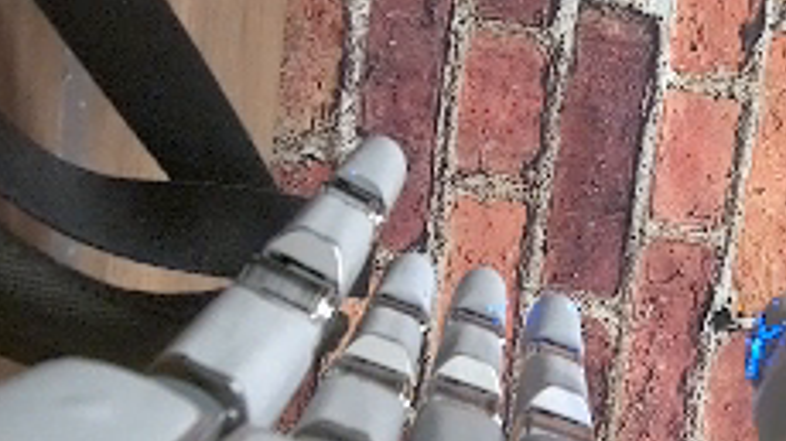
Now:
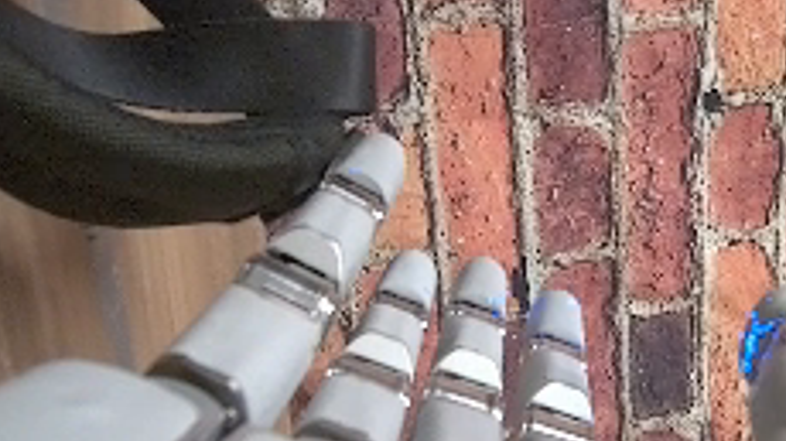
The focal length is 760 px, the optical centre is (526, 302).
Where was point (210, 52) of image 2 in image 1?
[210, 208]
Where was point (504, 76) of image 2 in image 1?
[520, 253]
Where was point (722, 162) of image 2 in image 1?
[723, 380]
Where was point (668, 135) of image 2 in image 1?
[673, 342]
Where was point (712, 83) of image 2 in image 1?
[724, 302]
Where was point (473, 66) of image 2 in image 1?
[491, 237]
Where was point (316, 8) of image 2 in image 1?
[351, 153]
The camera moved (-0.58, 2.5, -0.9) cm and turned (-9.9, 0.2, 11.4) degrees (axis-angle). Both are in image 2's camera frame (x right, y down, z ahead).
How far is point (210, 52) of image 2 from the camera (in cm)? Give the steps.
In image 1: (210, 208)
Lens distortion: small, but non-square pixels can throw off triangulation
Depth ≈ 21.7 cm
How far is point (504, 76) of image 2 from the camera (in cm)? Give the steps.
In image 1: (520, 253)
Lens distortion: small, but non-square pixels can throw off triangulation
Depth ≈ 52.7 cm
